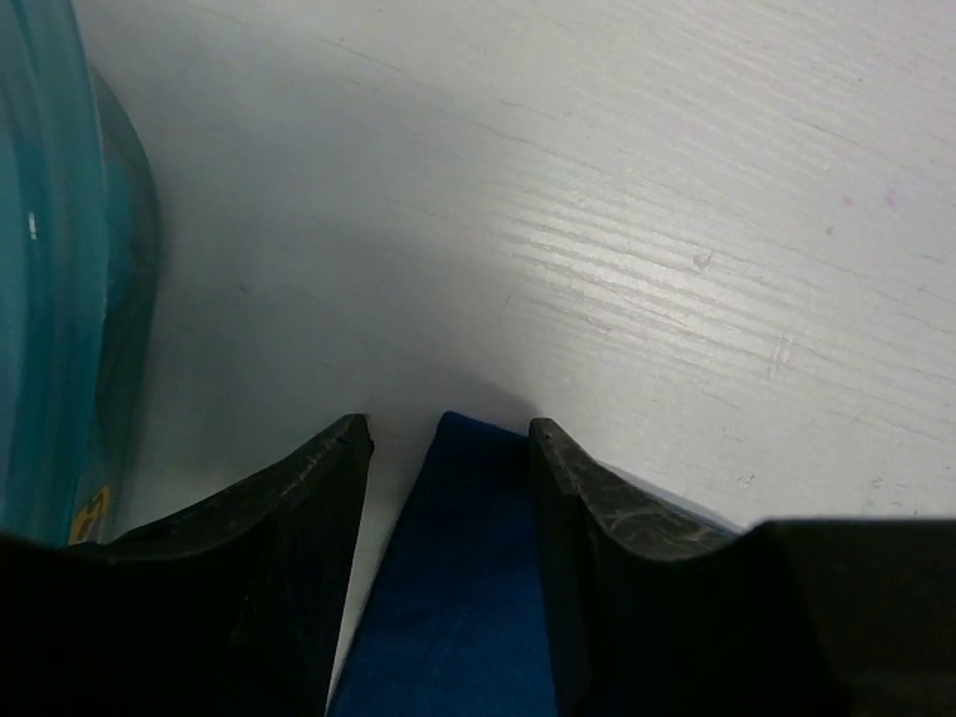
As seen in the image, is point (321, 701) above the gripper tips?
No.
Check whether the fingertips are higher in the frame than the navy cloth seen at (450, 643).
Yes.
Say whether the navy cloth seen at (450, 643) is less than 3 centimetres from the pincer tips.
No.
